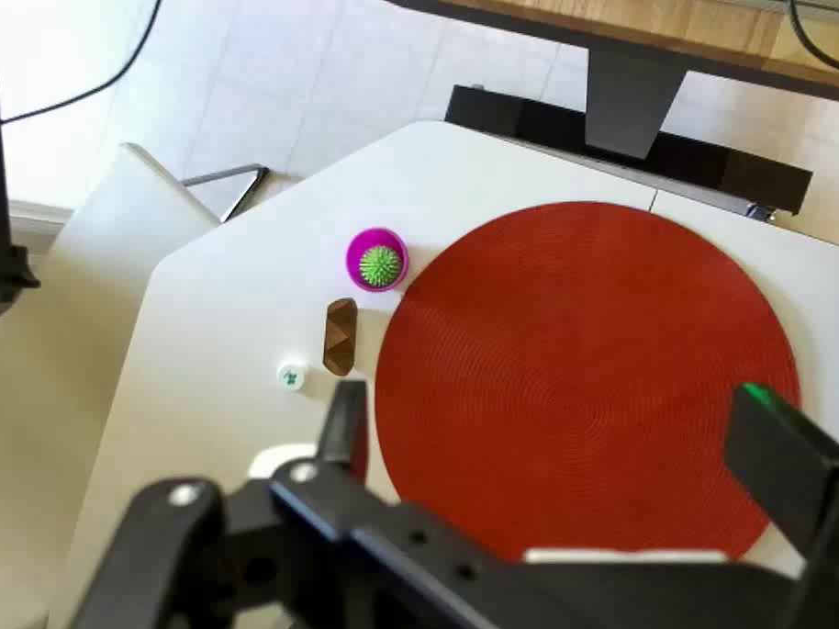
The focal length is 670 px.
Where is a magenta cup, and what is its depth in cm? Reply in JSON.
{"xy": [364, 241], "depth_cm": 61.3}
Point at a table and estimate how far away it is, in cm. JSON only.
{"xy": [220, 331], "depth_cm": 68.9}
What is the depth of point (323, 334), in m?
0.662
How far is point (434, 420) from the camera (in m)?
0.642
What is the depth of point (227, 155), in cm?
150.7
